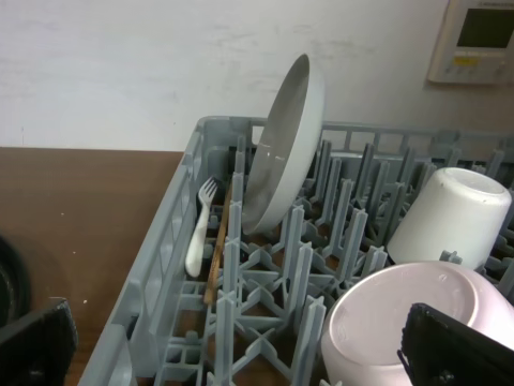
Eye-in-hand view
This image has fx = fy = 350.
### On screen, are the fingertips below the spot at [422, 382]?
No.

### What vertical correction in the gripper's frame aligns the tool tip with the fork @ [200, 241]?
It's 121 millimetres down in the gripper's frame.

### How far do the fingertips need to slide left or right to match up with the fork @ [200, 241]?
40 millimetres left, roughly.

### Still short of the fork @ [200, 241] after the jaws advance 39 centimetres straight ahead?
no

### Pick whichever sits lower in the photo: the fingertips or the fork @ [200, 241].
In the photo, the fingertips appear lower than the fork @ [200, 241].

